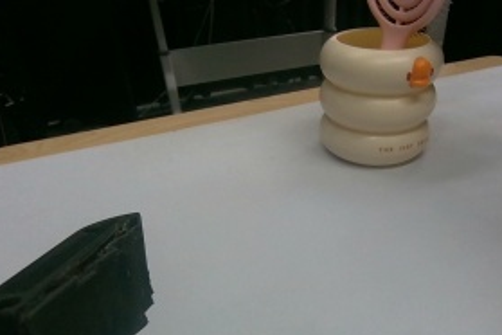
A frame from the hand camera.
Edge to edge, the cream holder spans 0.095 m.
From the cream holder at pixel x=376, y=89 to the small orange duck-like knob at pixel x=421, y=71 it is 0.036 m.
